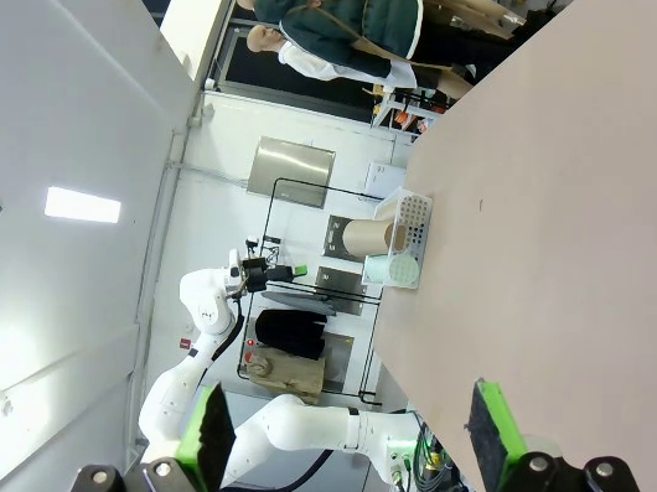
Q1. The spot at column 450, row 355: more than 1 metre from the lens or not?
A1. No.

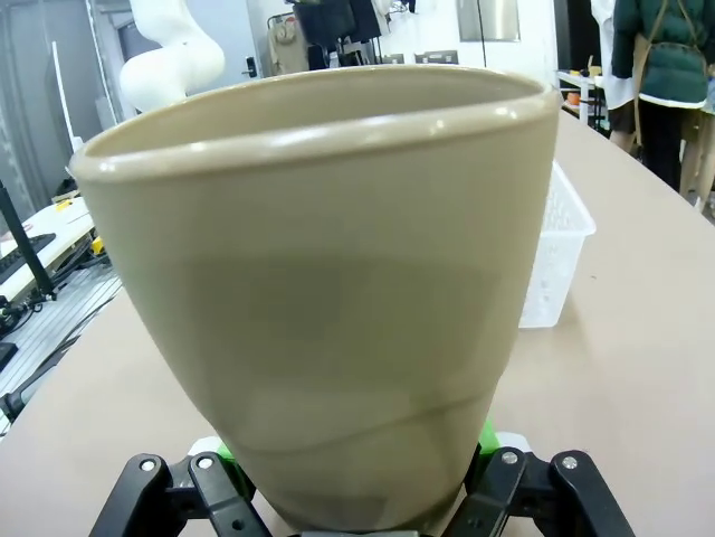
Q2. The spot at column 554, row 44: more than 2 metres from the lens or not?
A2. Yes.

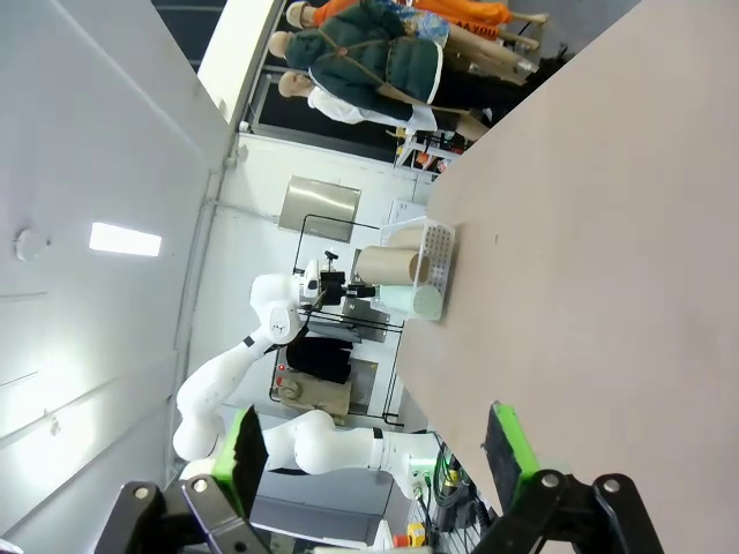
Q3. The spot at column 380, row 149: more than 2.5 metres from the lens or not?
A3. Yes.

